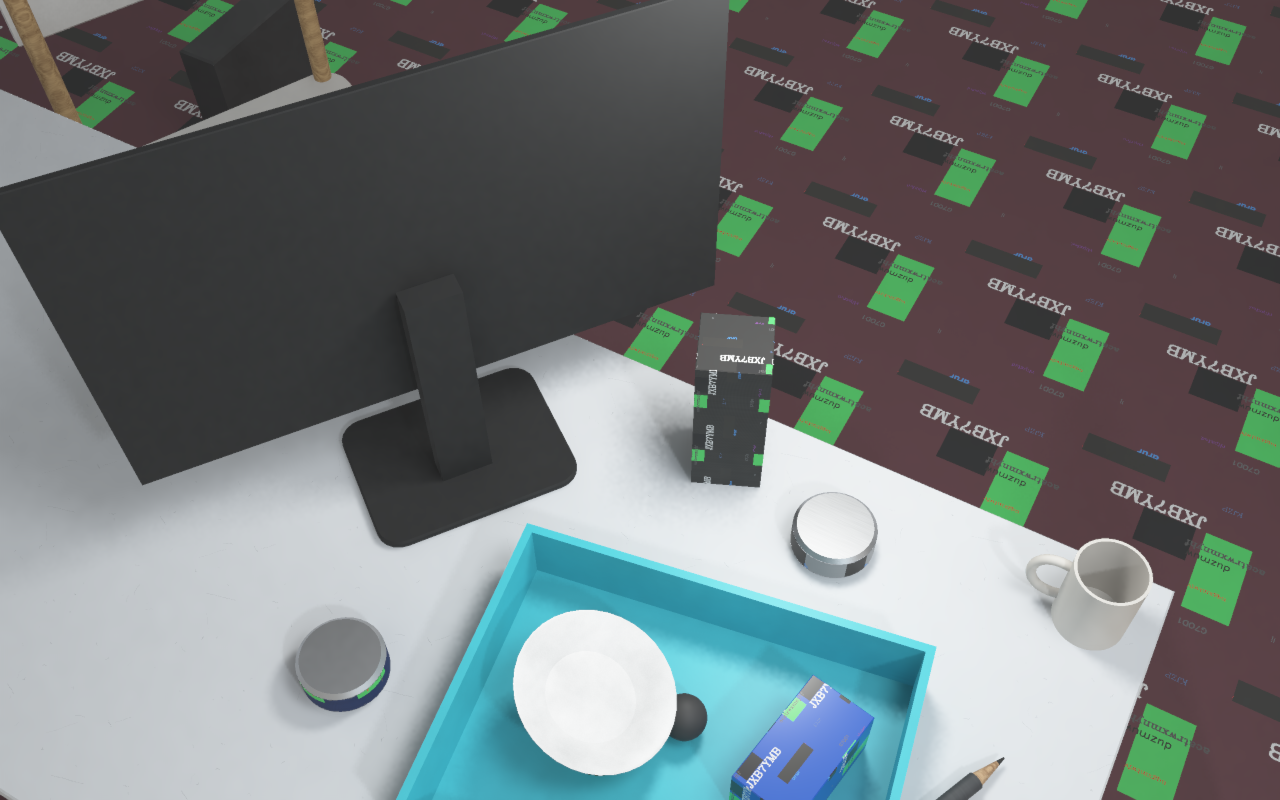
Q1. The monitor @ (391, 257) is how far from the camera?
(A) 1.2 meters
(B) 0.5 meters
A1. A

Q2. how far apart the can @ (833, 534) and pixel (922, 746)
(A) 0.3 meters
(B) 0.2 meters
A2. B

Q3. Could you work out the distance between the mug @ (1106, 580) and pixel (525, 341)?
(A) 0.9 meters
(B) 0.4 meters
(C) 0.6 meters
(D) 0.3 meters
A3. C

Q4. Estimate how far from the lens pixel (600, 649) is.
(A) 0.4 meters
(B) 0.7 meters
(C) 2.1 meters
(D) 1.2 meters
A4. D

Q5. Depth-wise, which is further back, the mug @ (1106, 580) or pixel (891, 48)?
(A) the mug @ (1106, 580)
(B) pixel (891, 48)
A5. B

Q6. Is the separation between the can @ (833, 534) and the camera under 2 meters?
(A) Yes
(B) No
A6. A

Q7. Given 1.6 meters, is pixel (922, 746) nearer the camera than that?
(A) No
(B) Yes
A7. B

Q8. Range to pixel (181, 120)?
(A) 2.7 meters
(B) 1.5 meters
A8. A

